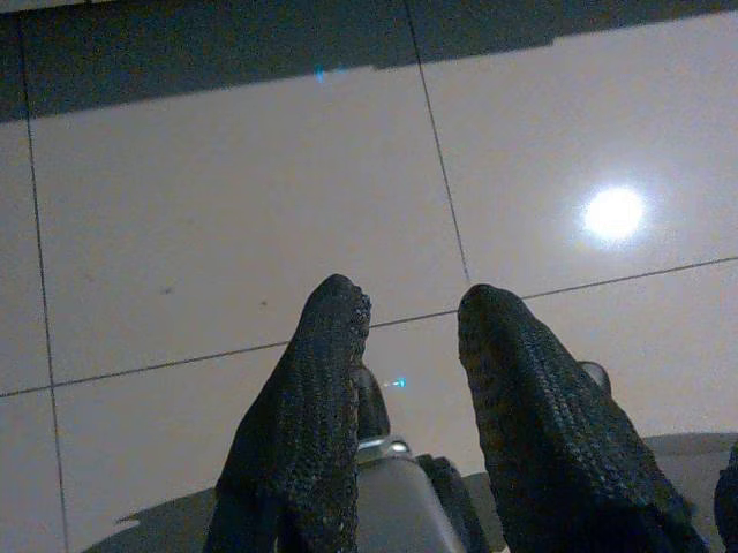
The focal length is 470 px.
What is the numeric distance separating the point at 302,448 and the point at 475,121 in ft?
2.156

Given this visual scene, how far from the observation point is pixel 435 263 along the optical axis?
62.9 centimetres

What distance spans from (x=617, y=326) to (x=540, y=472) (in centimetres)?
65.0

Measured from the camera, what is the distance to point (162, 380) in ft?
1.959

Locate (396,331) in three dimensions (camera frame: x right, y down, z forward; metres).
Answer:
(0.030, 0.073, 0.614)

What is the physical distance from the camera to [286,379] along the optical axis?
0.226ft

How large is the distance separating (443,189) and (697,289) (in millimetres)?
381

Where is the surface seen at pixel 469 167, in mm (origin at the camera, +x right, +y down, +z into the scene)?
(135, -151, 646)

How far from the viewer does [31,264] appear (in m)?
0.609

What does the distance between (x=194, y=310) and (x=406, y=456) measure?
1.483 feet

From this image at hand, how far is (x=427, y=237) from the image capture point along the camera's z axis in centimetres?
63.2

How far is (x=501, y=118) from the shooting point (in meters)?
0.654

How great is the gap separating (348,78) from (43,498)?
2.223ft

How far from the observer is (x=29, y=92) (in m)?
0.629

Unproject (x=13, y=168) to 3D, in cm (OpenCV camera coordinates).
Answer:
(-48.7, -14.5, 62.0)

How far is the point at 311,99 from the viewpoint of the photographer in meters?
0.646

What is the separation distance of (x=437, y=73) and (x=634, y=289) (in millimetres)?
411

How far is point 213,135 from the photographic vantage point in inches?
25.00
